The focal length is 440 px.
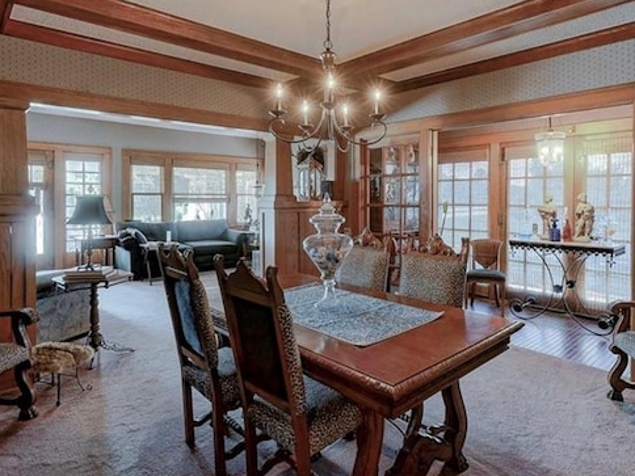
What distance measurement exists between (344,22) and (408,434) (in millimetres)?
2458

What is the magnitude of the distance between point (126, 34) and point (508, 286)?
503 cm

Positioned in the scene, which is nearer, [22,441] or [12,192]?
[22,441]

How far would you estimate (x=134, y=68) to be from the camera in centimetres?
358

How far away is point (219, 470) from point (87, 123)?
7.14 meters

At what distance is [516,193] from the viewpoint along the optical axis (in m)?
5.43

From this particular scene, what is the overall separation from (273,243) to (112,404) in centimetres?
209

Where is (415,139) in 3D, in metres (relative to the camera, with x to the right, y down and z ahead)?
(0.99, -0.99, 4.37)

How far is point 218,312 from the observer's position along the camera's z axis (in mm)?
2340

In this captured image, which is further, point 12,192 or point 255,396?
point 12,192

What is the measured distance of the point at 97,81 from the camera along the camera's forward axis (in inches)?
135

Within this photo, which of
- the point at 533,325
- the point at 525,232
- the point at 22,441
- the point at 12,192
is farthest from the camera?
the point at 525,232

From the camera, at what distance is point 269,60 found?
131 inches

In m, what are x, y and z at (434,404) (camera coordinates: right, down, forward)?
(0.75, 1.05, 2.81)

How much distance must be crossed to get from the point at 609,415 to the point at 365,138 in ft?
10.9

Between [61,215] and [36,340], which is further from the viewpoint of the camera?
[61,215]

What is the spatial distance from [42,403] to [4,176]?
1.53 metres

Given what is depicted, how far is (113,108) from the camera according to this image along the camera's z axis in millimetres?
3509

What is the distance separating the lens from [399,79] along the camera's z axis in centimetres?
417

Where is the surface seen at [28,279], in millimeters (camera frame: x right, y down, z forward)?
(-2000, 286, 3150)

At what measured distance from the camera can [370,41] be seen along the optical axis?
3.17 metres

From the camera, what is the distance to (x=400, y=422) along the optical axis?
2.60 meters

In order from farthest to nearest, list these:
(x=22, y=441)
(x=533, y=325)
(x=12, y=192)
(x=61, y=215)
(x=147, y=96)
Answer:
(x=61, y=215) → (x=533, y=325) → (x=147, y=96) → (x=12, y=192) → (x=22, y=441)
